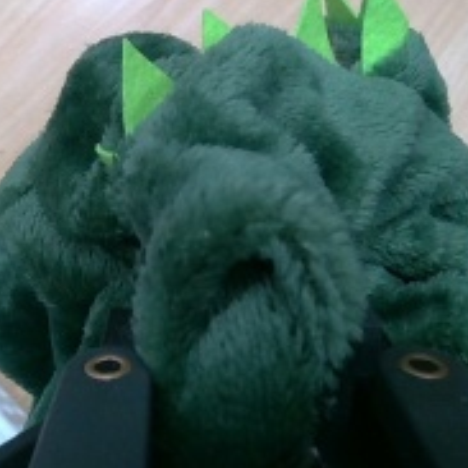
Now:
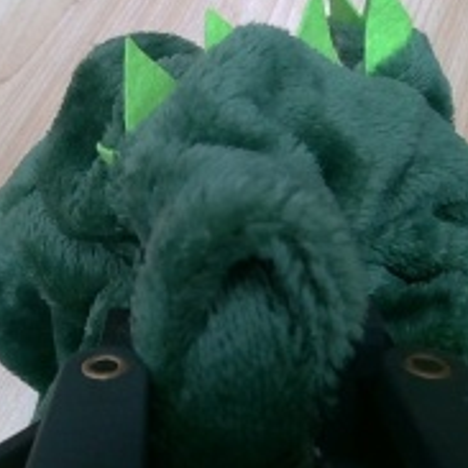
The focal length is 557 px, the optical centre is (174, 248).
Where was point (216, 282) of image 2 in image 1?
moved
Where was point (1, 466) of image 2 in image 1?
on the gripper
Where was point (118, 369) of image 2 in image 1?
on the gripper
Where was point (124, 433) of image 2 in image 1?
on the gripper
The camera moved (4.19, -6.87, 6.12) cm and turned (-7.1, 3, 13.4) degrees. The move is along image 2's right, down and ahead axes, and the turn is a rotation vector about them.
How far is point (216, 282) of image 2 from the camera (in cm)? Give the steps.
Match in image 1: it moved, so can't triangulate
Depth ≈ 7.6 cm
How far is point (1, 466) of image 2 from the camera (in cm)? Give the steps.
Match in image 1: it moves with the camera, so can't triangulate
Depth ≈ 7.0 cm
